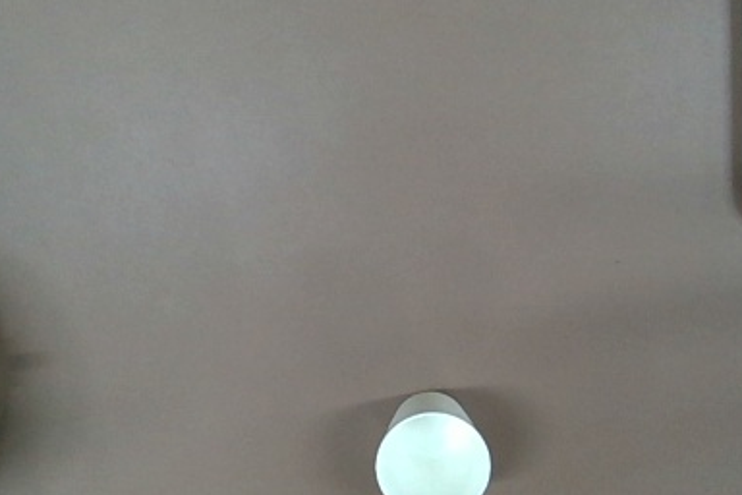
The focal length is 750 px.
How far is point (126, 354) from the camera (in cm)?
58.0
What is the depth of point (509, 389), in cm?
57.9
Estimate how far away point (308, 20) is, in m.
0.533
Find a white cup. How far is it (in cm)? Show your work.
Location: (431, 463)
Endpoints: (387, 435), (485, 484)
Apparent span = sqrt((485 - 387)**2 + (484 - 435)**2) = 110 px
True span ~ 7.4 cm
Distance from the camera = focal length * true span / apparent span = 750 * 7.4 / 110 = 50.5 cm
